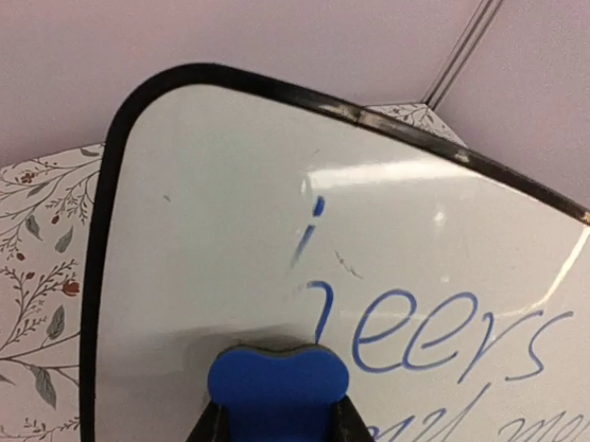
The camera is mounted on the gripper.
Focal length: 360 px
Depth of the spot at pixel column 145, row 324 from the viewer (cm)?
9.2 centimetres
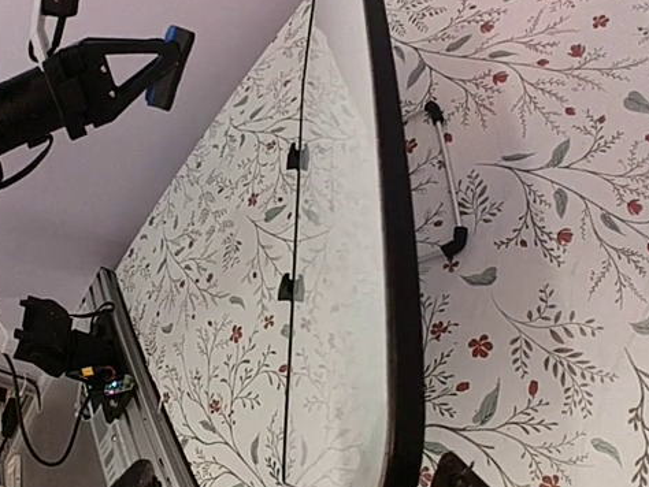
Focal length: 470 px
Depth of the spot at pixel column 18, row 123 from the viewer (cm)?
29.9 centimetres
